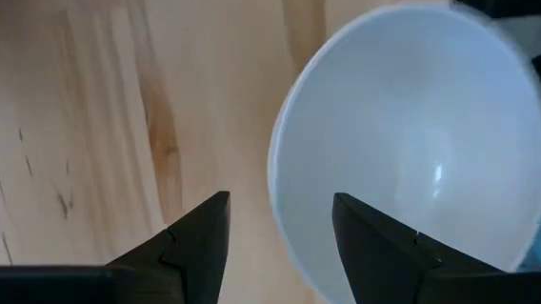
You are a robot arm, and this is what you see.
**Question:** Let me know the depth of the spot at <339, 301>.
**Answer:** Roughly 5.4 in.

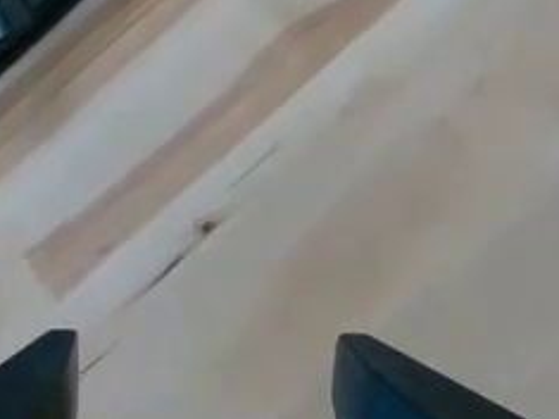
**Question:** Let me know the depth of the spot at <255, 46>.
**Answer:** Roughly 12.5 in.

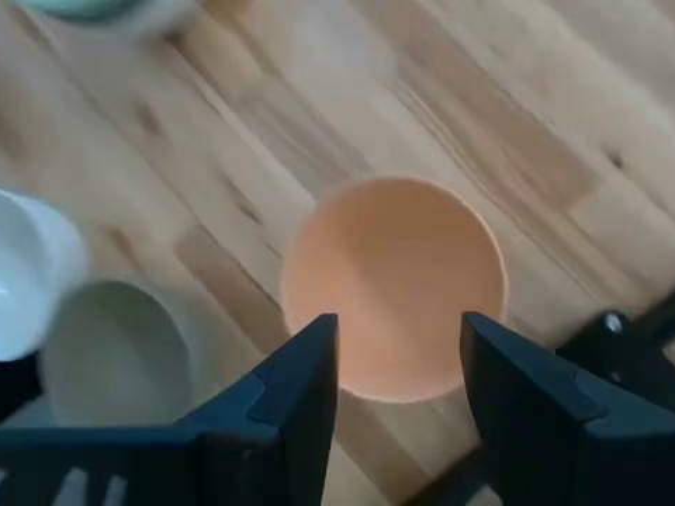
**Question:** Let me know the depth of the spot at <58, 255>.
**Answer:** Roughly 15.6 in.

